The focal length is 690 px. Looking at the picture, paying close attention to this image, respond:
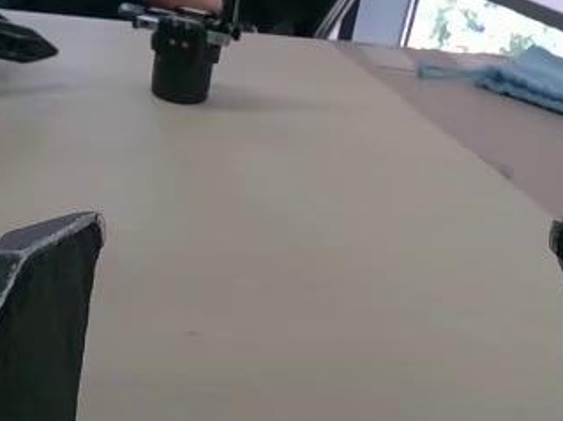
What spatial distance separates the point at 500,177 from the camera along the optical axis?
0.527 metres

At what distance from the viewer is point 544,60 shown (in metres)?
0.840

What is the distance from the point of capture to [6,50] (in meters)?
0.536

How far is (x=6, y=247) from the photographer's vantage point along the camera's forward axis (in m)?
0.077

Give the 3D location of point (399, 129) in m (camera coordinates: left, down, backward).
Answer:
(-0.102, -0.069, -0.586)

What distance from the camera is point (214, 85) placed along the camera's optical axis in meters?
0.610

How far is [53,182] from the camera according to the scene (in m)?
0.405

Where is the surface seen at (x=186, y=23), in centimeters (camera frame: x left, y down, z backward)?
(7.3, -14.5, -53.1)

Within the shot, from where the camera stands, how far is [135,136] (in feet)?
1.565

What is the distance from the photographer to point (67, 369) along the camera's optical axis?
87mm

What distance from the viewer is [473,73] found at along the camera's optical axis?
78.2cm
